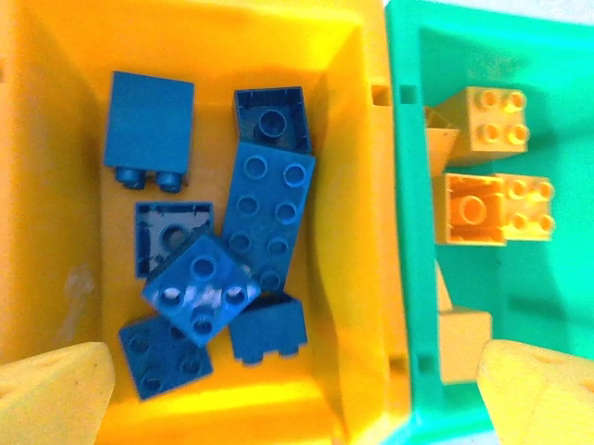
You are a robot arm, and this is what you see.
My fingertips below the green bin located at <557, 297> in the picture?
Yes.
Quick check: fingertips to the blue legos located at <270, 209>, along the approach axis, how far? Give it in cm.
7.2 centimetres along the approach axis.
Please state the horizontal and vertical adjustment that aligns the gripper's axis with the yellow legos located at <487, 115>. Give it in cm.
Go 9.5 centimetres right and 4.2 centimetres up.
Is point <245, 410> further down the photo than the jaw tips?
Yes.
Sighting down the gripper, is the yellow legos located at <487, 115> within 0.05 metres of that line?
no
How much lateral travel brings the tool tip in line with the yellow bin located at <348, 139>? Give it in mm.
I'd say 21 millimetres right.
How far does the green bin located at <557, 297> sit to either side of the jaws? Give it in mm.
From here, 146 millimetres right.
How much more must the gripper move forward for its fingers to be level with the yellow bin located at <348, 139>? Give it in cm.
Roughly 7.2 centimetres ahead of the tips.
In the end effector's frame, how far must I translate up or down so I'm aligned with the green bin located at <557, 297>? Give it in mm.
It's 51 millimetres down.
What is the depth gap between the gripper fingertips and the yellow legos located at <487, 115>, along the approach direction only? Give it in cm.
The yellow legos located at <487, 115>: 11.4 centimetres.
